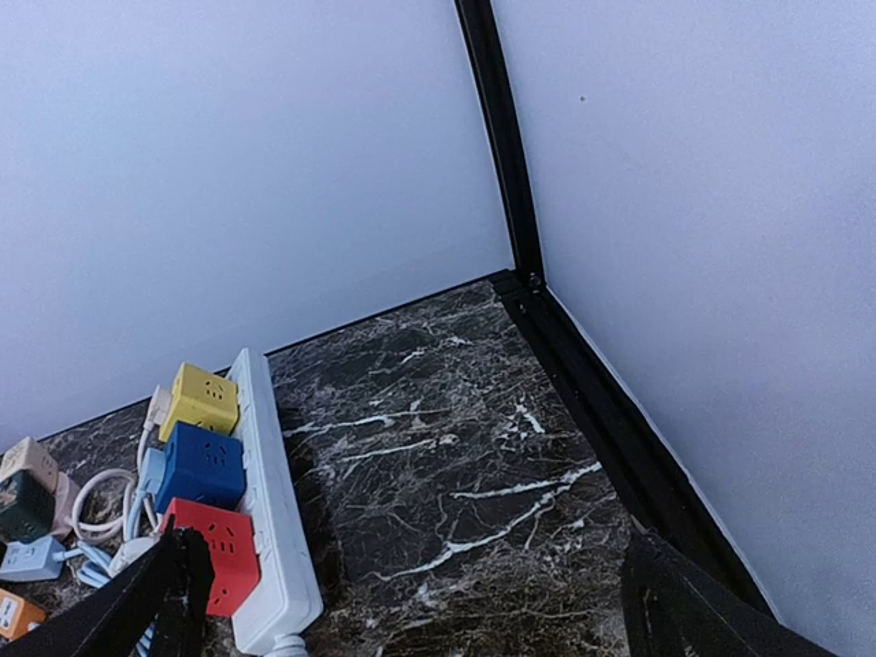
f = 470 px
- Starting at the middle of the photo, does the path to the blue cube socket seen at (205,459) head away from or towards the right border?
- Away from.
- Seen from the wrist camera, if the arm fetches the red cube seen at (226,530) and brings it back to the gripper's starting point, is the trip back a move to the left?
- No.
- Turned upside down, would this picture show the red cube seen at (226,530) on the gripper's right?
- Yes.
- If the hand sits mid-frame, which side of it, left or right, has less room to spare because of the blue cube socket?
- Left.
